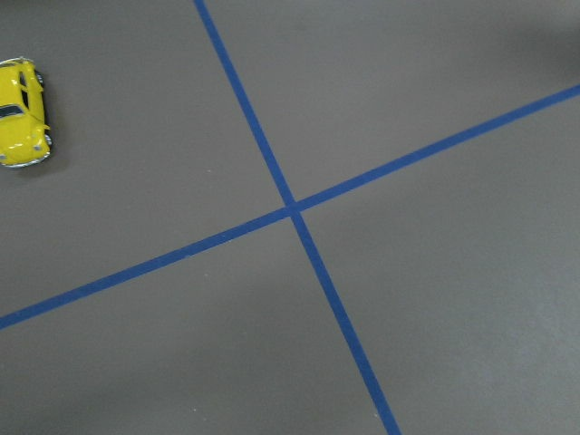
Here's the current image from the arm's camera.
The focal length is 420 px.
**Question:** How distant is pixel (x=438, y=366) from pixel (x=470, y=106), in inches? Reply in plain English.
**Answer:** Taking depth into account, pixel (x=470, y=106) and pixel (x=438, y=366) are 9.8 in apart.

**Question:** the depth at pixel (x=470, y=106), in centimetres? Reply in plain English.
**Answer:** Pixel (x=470, y=106) is at a depth of 41.2 cm.

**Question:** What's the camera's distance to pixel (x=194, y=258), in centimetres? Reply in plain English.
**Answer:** Along the camera's viewing axis, pixel (x=194, y=258) is 37.0 cm out.

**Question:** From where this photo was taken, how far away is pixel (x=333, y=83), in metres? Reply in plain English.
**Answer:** The depth of pixel (x=333, y=83) is 0.420 m.

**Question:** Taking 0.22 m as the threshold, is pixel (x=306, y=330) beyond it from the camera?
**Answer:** Yes.

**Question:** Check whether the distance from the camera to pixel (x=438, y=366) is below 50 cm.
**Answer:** Yes.

